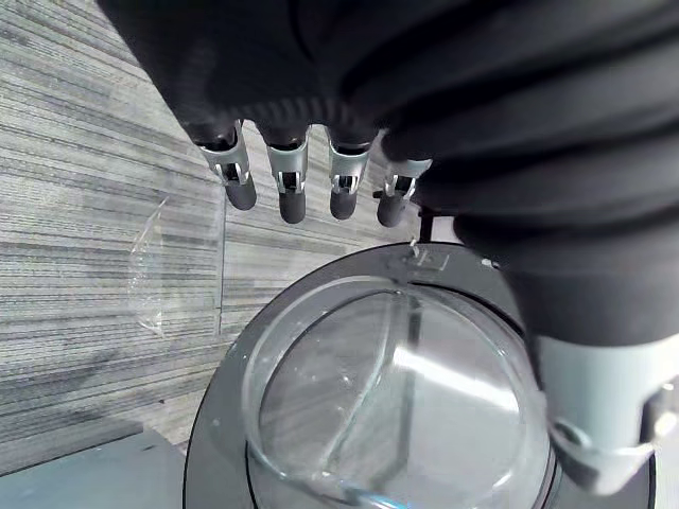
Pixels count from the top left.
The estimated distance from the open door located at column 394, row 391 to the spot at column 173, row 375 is 534mm.
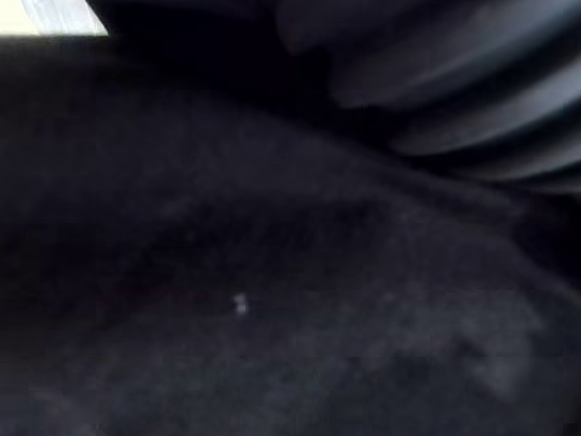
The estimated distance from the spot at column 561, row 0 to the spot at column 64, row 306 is 146mm.
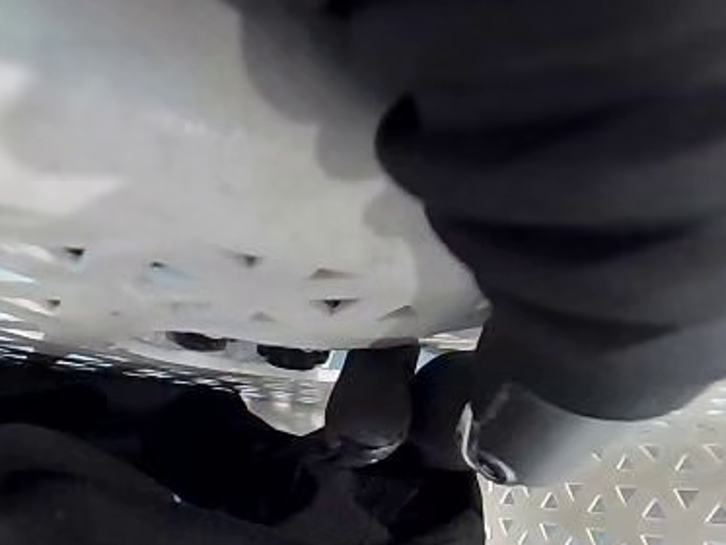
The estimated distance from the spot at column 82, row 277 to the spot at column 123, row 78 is 39mm.
